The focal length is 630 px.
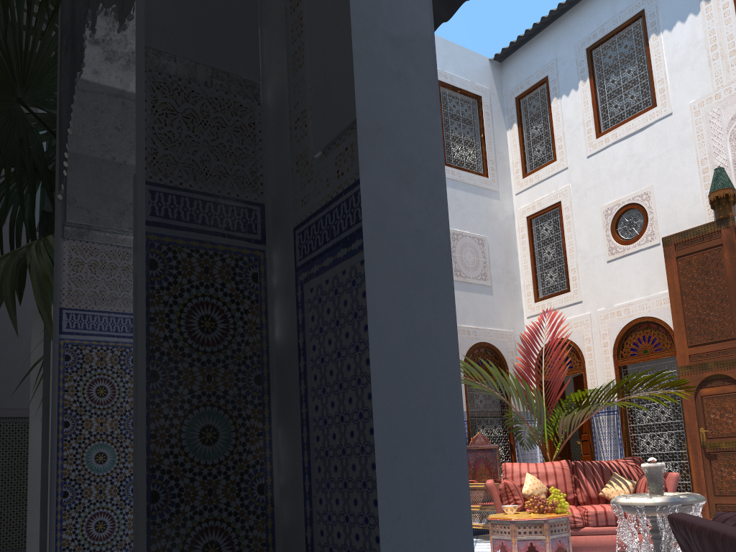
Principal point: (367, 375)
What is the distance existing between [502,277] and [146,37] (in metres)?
5.81

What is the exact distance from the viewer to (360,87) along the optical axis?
837 millimetres

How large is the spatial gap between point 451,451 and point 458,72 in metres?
7.03

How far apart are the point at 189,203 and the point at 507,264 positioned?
593cm

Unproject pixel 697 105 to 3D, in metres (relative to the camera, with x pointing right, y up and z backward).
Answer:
(2.80, 2.29, -5.34)

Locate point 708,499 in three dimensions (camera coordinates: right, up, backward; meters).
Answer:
(2.73, -0.99, -5.06)

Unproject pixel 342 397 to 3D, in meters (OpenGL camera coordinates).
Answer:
(-0.05, -0.04, -1.12)

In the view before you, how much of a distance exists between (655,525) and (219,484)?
7.79 ft

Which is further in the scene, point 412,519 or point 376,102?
point 376,102

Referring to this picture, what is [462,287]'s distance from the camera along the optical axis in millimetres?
6439

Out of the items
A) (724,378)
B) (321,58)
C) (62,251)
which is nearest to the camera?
(321,58)

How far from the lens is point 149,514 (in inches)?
46.8

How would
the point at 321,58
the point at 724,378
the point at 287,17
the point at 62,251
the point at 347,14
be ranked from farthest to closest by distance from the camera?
the point at 724,378, the point at 62,251, the point at 287,17, the point at 321,58, the point at 347,14

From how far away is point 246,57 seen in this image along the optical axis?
1458 millimetres

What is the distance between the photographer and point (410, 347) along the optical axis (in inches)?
32.1

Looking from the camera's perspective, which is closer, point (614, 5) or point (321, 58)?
point (321, 58)

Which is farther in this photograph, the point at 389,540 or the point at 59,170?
the point at 59,170

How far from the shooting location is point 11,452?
252 inches

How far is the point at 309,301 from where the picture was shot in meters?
1.23

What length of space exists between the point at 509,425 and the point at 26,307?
5.22 m

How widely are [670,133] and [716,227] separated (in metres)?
1.05

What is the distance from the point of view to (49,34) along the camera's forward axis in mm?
2975

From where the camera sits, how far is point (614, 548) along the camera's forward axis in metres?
4.46
